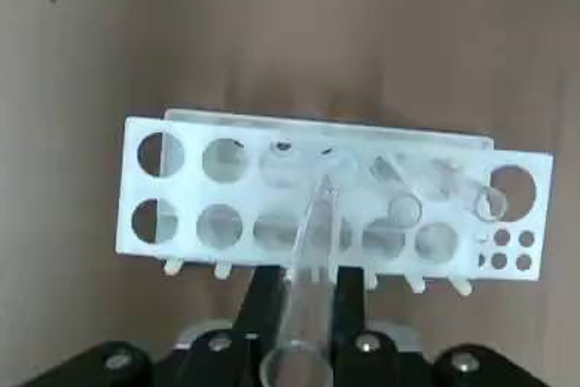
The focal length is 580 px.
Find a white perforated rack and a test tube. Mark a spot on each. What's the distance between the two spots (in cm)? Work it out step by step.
White perforated rack: pixel (231, 191), depth ≈ 29.1 cm
Test tube: pixel (295, 369), depth ≈ 11.9 cm
Offset across the image ≈ 4.8 cm
Depth offset = 29.1 − 11.9 = 17.2 cm
Straight-line distance = √(offset across the image² + depth offset²) = √(4.8² + 17.2²) = 17.9 cm
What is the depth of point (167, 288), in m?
0.386
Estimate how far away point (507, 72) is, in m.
0.400
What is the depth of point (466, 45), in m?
0.396
